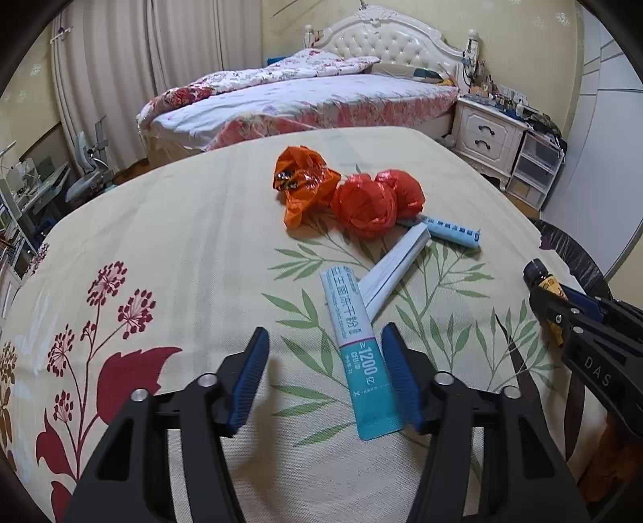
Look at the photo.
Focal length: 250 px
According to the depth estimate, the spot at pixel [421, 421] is 6 cm from the camera.
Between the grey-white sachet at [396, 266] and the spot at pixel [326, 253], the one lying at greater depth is the spot at pixel [326, 253].
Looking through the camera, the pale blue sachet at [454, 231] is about 17 cm away.
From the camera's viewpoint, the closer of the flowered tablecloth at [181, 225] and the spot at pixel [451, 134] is the flowered tablecloth at [181, 225].
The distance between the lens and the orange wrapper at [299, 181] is 19 cm.
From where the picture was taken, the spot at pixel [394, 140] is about 32 cm away.
